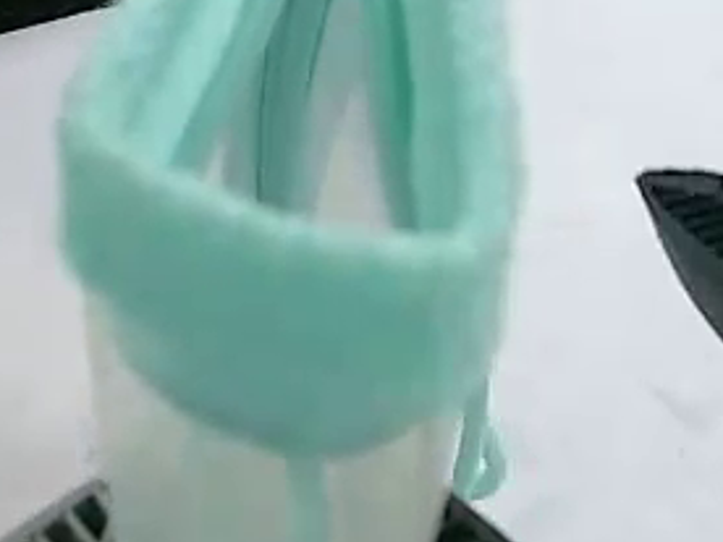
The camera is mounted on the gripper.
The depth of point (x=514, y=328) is 31 cm.
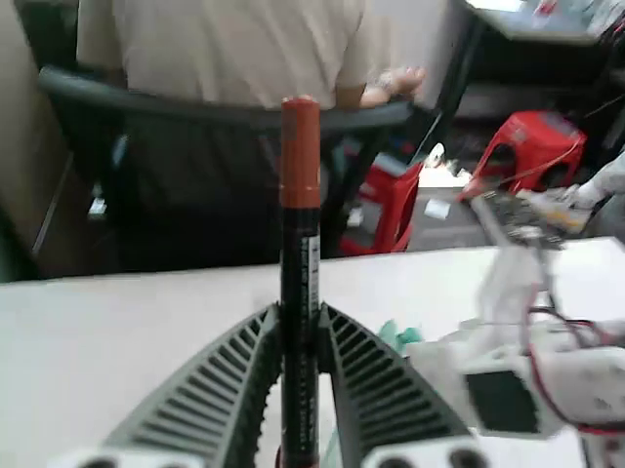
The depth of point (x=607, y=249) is 65 cm.
